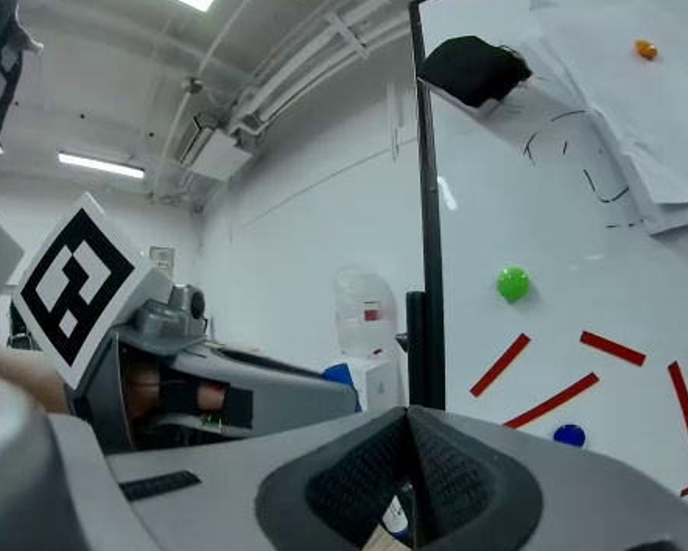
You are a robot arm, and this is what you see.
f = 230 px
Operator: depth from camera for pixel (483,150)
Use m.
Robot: 0.21
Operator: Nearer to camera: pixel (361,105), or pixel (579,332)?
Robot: pixel (579,332)
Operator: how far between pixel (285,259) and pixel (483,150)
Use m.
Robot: 2.11
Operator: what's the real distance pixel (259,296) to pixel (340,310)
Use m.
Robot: 1.54
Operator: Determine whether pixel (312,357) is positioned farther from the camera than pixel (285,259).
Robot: No.
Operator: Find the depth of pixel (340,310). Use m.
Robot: 1.28
